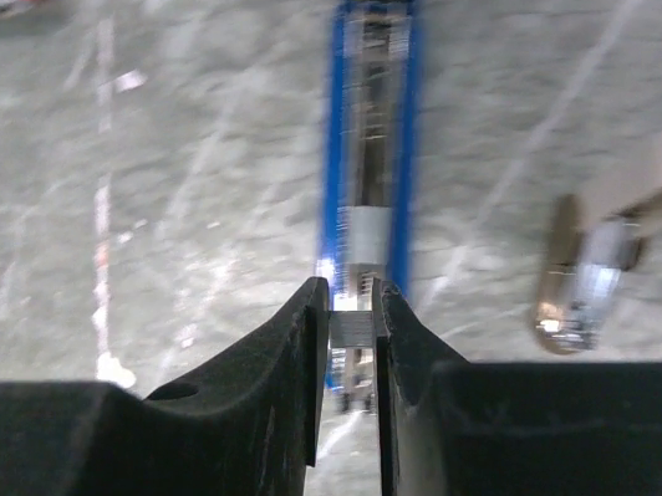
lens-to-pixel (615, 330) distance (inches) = 8.5
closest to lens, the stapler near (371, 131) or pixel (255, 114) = stapler near (371, 131)
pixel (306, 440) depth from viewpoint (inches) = 4.1
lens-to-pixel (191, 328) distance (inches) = 9.1
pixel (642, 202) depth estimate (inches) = 5.8
